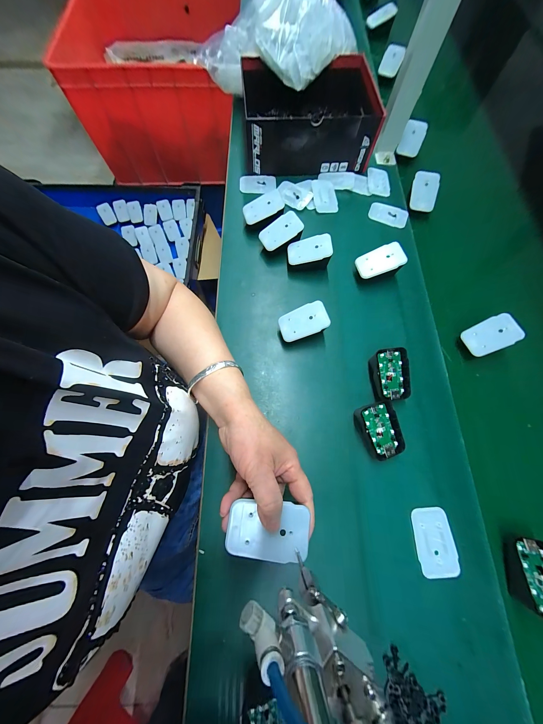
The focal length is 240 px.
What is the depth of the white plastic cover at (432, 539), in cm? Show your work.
Edge pixels: (427, 507), (443, 579)
True size ≈ 9.0 cm
Size in the image = √((443 - 427)² + (579 - 507)²) = 74 px
Distance = focal length × true size / size in the image = 240 × 9.0 / 74 = 29.2 cm
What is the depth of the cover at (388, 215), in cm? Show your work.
Edge pixels: (369, 210), (407, 221)
True size ≈ 7.4 cm
Size in the image = √((407 - 369)² + (221 - 210)²) = 40 px
Distance = focal length × true size / size in the image = 240 × 7.4 / 40 = 44.4 cm
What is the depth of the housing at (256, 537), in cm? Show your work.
Edge pixels: (225, 532), (309, 532)
True size ≈ 7.2 cm
Size in the image = 309 - 225 = 84 px
Distance = focal length × true size / size in the image = 240 × 7.2 / 84 = 20.6 cm
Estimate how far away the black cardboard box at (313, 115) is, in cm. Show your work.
Edge pixels: (244, 114), (385, 114)
True size ≈ 27.4 cm
Size in the image = 385 - 244 = 141 px
Distance = focal length × true size / size in the image = 240 × 27.4 / 141 = 46.6 cm
